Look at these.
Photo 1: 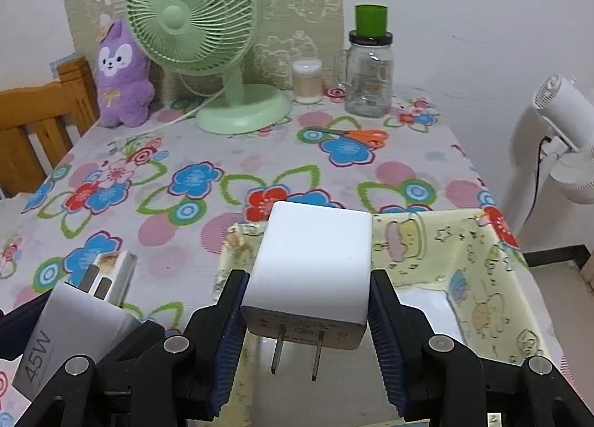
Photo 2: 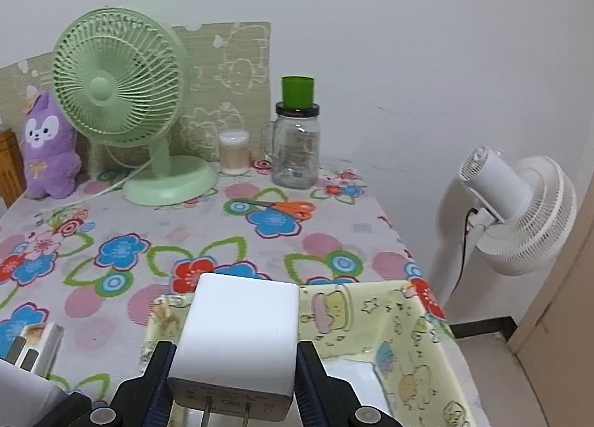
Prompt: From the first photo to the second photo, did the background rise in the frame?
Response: No.

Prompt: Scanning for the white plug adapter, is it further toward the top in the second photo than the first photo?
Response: No.

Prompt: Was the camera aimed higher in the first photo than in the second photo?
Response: No.

